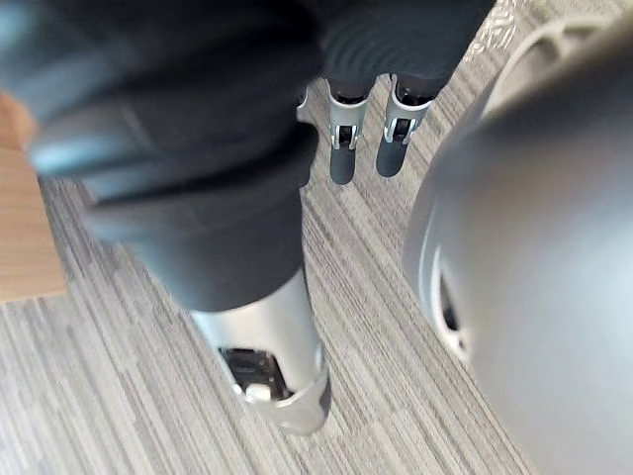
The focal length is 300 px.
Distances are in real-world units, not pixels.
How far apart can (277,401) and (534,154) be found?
9.8 centimetres

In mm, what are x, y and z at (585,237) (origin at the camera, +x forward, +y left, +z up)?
(75, -70, 3)

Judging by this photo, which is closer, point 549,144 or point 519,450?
point 549,144

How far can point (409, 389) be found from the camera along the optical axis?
571mm

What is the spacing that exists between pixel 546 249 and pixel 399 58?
2.60 inches

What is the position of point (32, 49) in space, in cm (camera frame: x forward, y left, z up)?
(3.5, 3.3, 2.4)

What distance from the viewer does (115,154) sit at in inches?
1.66

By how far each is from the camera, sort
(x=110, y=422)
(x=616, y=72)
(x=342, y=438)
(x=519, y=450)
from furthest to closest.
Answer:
(x=110, y=422)
(x=342, y=438)
(x=519, y=450)
(x=616, y=72)

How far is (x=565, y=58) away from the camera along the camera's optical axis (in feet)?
0.299

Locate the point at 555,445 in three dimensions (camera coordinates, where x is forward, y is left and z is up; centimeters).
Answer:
(9.8, -8.2, -6.6)

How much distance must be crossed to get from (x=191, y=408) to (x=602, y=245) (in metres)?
0.883

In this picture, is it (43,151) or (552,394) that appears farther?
(552,394)

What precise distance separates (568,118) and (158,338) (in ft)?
2.936

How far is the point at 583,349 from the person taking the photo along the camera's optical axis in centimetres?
8.0

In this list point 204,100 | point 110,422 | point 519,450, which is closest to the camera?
point 204,100

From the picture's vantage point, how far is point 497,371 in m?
0.112

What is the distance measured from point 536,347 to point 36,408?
1.443m

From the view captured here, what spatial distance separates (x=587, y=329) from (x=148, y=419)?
99.8 cm

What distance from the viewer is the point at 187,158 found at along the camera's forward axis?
0.144ft

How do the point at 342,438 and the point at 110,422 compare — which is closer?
the point at 342,438

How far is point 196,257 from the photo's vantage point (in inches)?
2.08

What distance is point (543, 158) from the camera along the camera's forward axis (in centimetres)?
8.5

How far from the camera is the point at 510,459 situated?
516 millimetres
